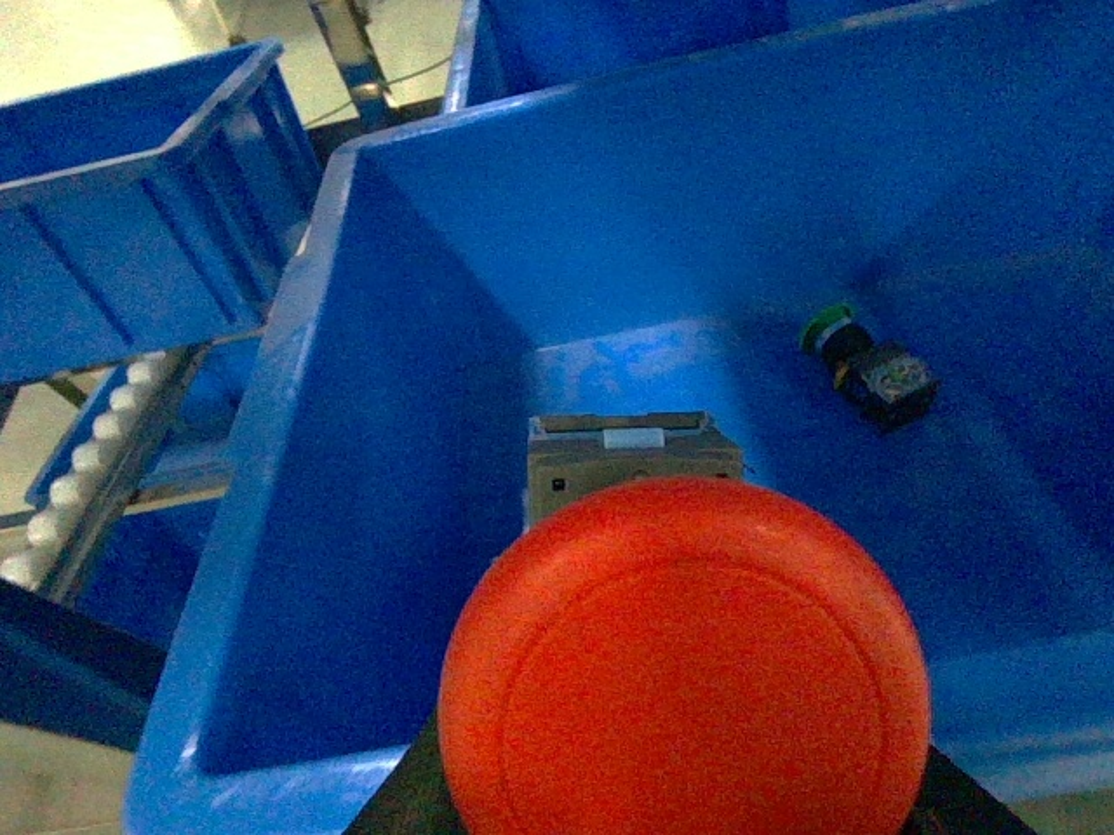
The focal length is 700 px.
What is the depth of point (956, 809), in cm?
5.9
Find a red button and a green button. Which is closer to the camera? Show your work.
Red button: pixel (681, 679), depth ≈ 6.3 cm
Green button: pixel (864, 366), depth ≈ 38.1 cm
Compare the depths: 6.3 < 38.1
Closer: red button
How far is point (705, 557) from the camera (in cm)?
6.2
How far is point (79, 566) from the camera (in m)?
0.503
